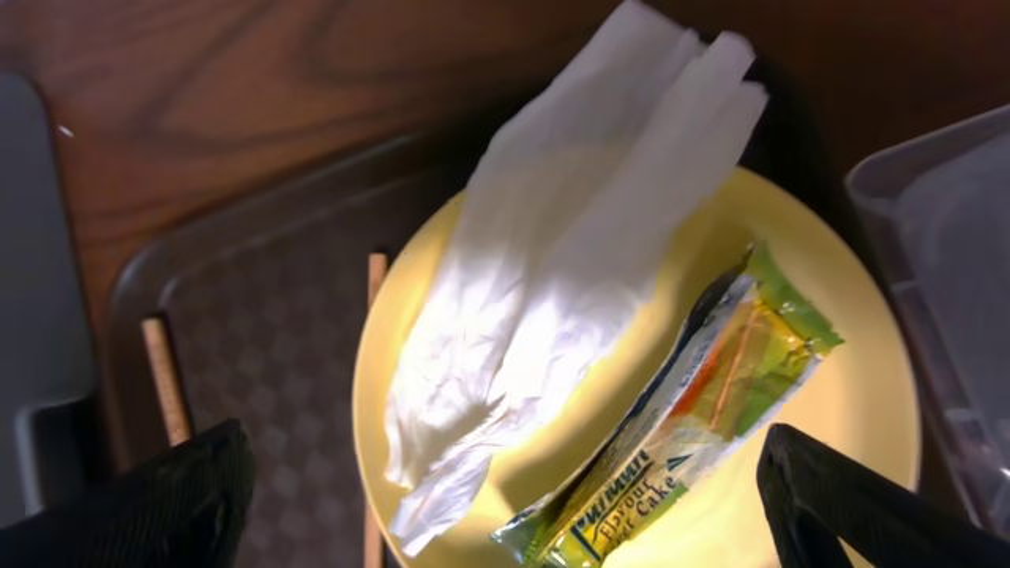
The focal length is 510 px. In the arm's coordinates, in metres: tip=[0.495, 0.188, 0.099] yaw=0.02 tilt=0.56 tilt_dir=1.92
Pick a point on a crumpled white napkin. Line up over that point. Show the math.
Crumpled white napkin: pixel (553, 267)
Where the gripper would land: (549, 406)
Gap right in the picture ≈ 0.002 m
Gap up in the picture ≈ 0.048 m
Picture right, in the arm's axes = (cos(yaw), sin(yaw)) = (cos(0.02), sin(0.02)) = (1.000, 0.020)
Picture up, in the arm's axes = (-sin(yaw), cos(yaw)) = (-0.020, 1.000)
Move = gap right * picture right + gap up * picture up = 0.002 * (1.000, 0.020) + 0.048 * (-0.020, 1.000) = (0.001, 0.048) m
Goal = tip + move = (0.495, 0.188) + (0.001, 0.048) = (0.496, 0.236) m
Length of the move = sqrt(0.001^2 + 0.048^2) = 0.048 m
Lined up already (within 0.02 m)? 0.048 >= 0.02, so no
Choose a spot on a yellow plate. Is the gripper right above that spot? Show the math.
Yellow plate: pixel (837, 426)
Where the gripper would land: (549, 406)
Gap right in the picture ≈ 0.097 m
Gap up in the picture ≈ -0.006 m
Picture right, in the arm's axes = (cos(yaw), sin(yaw)) = (cos(0.02), sin(0.02)) = (1.000, 0.020)
Picture up, in the arm's axes = (-sin(yaw), cos(yaw)) = (-0.020, 1.000)
Move = gap right * picture right + gap up * picture up = 0.097 * (1.000, 0.020) + (-0.006) * (-0.020, 1.000) = (0.097, -0.004) m
Goal = tip + move = (0.495, 0.188) + (0.097, -0.004) = (0.592, 0.184) m
Length of the move = sqrt(0.097^2 + (-0.004)^2) = 0.097 m
Lined up (within 0.02 m)? 0.097 >= 0.02, so no
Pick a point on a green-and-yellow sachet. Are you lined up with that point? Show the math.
Green-and-yellow sachet: pixel (695, 409)
Where the gripper would land: (549, 406)
Gap right in the picture ≈ 0.049 m
Gap up in the picture ≈ 0.000 m
Picture right, in the arm's axes = (cos(yaw), sin(yaw)) = (cos(0.02), sin(0.02)) = (1.000, 0.020)
Picture up, in the arm's axes = (-sin(yaw), cos(yaw)) = (-0.020, 1.000)
Move = gap right * picture right + gap up * picture up = 0.049 * (1.000, 0.020) + 0.000 * (-0.020, 1.000) = (0.049, 0.001) m
Goal = tip + move = (0.495, 0.188) + (0.049, 0.001) = (0.544, 0.189) m
Length of the move = sqrt(0.049^2 + 0.001^2) = 0.049 m
Lined up (within 0.02 m)? 0.049 >= 0.02, so no
